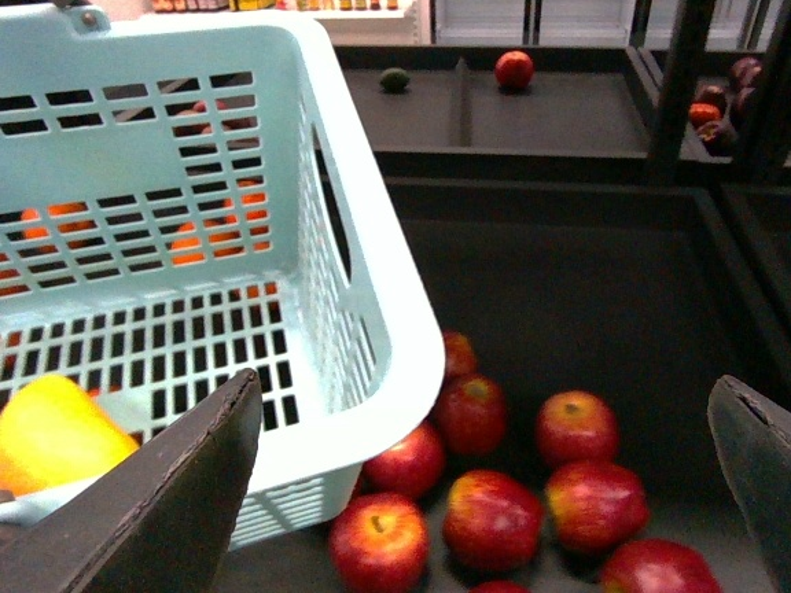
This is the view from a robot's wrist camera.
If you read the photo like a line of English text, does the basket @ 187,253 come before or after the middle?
before
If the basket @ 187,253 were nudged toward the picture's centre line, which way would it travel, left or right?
right
